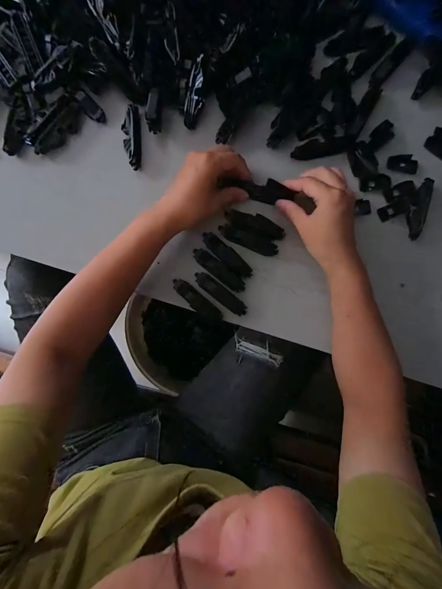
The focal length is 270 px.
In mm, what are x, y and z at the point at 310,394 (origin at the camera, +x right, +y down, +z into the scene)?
(146, 164, 446)

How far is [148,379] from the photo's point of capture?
1.804 ft

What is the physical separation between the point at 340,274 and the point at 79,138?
37.7 cm

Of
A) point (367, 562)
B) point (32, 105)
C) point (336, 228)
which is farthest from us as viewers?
point (32, 105)

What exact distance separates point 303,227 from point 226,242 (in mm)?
98

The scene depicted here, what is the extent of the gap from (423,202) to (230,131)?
0.879 ft

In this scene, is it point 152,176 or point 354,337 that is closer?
point 354,337

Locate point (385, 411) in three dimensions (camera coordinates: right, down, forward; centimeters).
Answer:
(17.7, 12.5, 29.4)

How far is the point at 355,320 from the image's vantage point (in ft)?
1.06

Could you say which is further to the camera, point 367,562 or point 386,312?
point 386,312

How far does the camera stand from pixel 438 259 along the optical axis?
0.38 meters

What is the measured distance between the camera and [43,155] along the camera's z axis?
1.182 feet

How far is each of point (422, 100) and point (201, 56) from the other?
0.30m

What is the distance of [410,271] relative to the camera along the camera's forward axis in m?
0.38

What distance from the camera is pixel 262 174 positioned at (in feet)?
1.12

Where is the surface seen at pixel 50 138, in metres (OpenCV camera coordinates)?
(-0.221, -0.202, 0.355)

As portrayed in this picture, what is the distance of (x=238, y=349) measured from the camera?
49.7 cm

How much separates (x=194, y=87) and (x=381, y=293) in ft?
1.20

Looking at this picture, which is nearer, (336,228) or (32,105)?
(336,228)

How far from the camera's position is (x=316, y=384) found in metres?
0.45

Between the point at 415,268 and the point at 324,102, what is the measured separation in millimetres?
254

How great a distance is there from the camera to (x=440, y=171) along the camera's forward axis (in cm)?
36.8

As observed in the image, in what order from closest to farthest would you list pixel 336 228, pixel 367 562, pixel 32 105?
pixel 367 562, pixel 336 228, pixel 32 105
